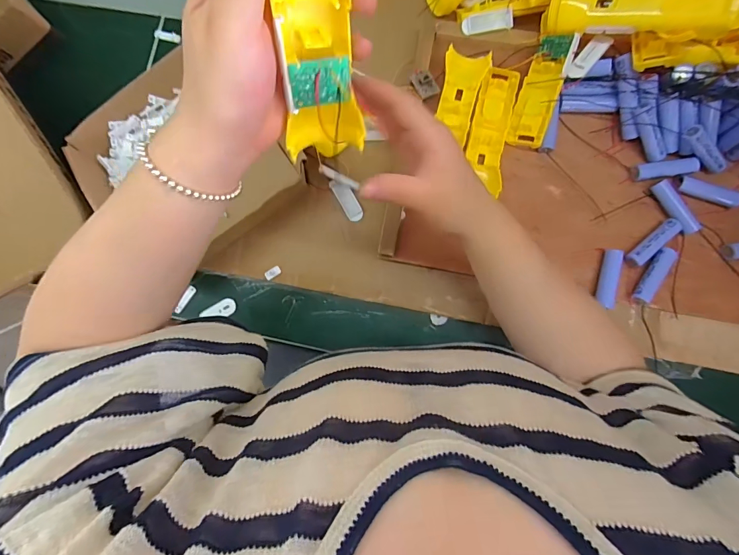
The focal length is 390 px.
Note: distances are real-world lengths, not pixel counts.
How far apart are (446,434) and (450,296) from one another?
0.258m

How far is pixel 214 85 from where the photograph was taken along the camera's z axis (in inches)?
7.69

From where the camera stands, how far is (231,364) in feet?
0.994

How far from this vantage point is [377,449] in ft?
0.725

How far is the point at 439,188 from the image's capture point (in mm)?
274

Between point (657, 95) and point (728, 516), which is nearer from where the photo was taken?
point (728, 516)

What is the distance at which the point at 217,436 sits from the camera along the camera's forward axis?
25.8 centimetres

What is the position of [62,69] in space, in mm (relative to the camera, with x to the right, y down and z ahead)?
(-436, -295, 548)

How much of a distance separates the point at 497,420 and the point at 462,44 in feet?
1.438

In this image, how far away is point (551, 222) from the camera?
1.460ft

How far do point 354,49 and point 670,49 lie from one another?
0.391m

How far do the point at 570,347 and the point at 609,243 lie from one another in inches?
6.94

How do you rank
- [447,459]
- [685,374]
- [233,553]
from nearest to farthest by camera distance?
[233,553], [447,459], [685,374]

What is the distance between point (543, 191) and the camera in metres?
0.446

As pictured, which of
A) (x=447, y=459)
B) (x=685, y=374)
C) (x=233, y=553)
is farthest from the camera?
(x=685, y=374)

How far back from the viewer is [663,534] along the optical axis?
179 millimetres

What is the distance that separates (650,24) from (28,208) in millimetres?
768

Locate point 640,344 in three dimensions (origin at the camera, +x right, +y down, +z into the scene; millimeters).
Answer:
(304, 75, 437)

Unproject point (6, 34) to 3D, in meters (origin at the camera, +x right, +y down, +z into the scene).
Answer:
(-0.453, -0.304, 0.481)

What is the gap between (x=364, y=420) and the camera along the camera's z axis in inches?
9.51

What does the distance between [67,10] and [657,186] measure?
812mm

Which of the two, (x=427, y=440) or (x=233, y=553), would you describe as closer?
(x=233, y=553)
